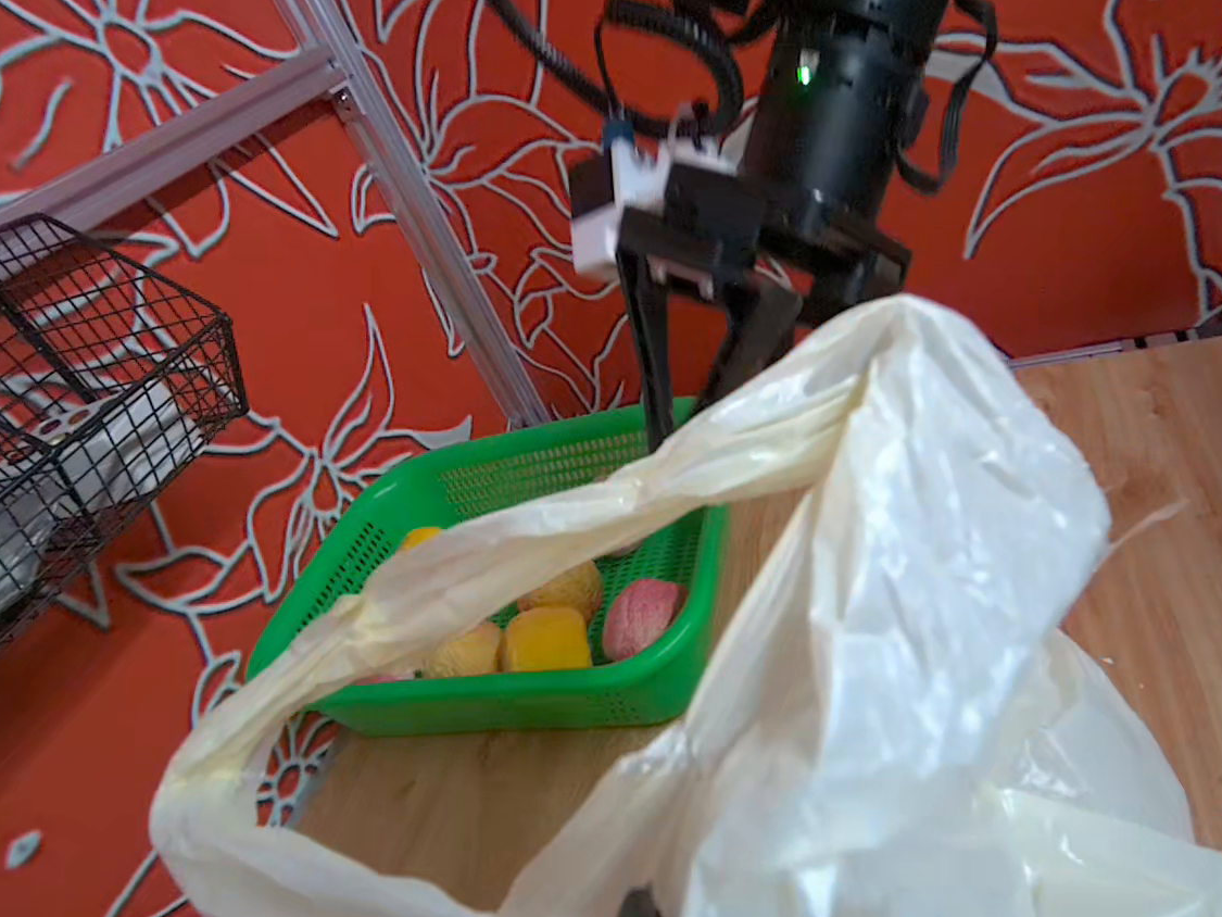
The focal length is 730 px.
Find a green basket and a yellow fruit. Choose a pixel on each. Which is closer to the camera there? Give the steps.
Green basket: pixel (450, 486), depth ≈ 67.9 cm
Yellow fruit: pixel (543, 640), depth ≈ 50.7 cm
Compare the depths: 50.7 < 67.9
Answer: yellow fruit
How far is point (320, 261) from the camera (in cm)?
67.1
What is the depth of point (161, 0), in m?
0.543
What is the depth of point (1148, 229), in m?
0.615
